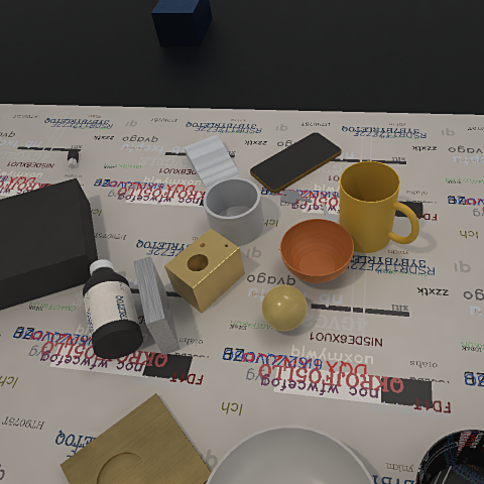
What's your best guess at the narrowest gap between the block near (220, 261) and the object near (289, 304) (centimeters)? Roughly 6.4 cm.
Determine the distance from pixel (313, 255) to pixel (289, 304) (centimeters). Roughly 12.6 cm.
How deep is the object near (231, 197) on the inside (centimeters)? Roughly 5.6 cm.
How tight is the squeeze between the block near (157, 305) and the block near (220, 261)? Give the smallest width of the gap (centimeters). Roughly 1.1 cm.
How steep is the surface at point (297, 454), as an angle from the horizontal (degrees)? Roughly 36 degrees.
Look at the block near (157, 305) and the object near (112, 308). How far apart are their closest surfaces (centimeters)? Roughly 1.5 cm.
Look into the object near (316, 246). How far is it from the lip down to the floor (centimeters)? Roughly 4.3 cm.
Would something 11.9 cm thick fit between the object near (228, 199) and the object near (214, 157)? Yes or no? No.
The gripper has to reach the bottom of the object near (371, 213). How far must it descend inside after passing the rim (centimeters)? Roughly 10.1 cm.
